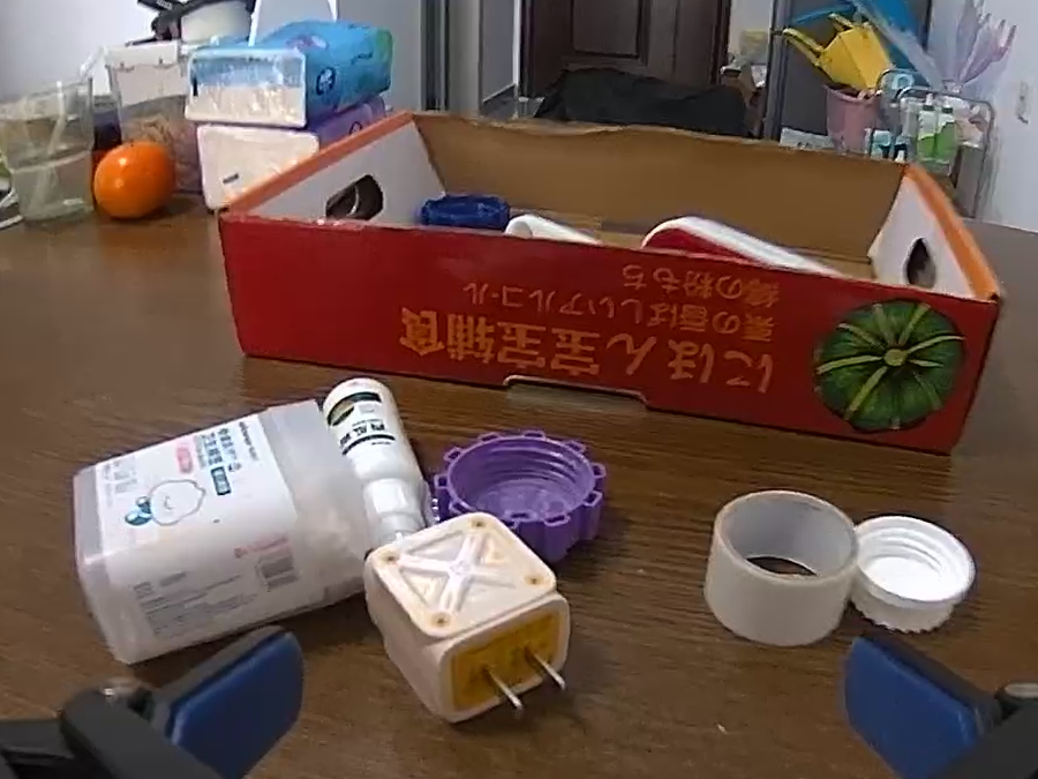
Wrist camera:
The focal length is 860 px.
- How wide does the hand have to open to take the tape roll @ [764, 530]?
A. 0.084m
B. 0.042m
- B. 0.042m
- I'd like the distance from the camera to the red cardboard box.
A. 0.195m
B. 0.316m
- B. 0.316m
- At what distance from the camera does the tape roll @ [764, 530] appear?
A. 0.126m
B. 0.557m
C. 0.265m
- C. 0.265m
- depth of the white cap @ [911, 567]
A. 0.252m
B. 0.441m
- A. 0.252m
